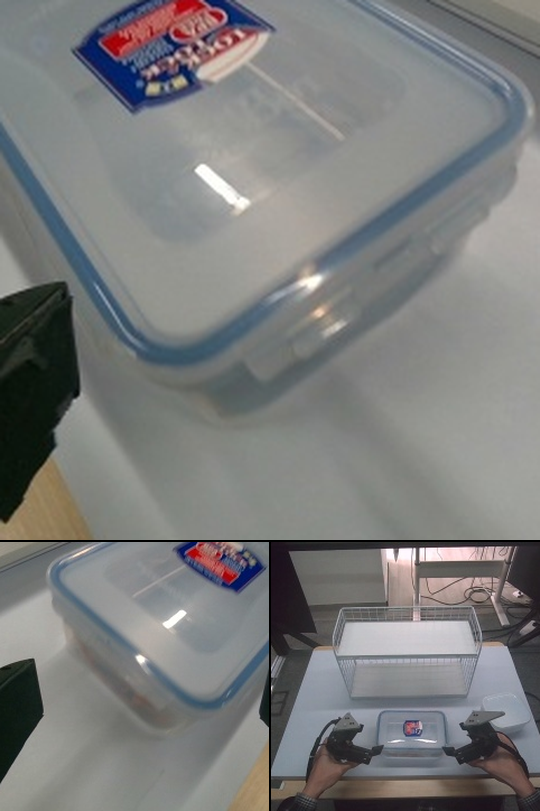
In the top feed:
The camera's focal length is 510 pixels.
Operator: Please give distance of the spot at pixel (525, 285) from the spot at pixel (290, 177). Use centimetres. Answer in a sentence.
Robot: The distance separating the spot at pixel (525, 285) and the spot at pixel (290, 177) is roughly 10 cm.
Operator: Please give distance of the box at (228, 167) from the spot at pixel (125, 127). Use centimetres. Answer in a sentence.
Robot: The distance separating the box at (228, 167) and the spot at pixel (125, 127) is roughly 4 cm.
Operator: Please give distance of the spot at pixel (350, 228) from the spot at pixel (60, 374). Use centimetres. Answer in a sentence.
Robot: The distance separating the spot at pixel (350, 228) and the spot at pixel (60, 374) is roughly 7 cm.
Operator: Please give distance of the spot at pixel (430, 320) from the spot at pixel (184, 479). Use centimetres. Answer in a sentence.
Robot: The distance separating the spot at pixel (430, 320) and the spot at pixel (184, 479) is roughly 10 cm.
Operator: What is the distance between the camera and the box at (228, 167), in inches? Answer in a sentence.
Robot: The depth of the box at (228, 167) is 5 in.
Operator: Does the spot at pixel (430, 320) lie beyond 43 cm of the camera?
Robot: no
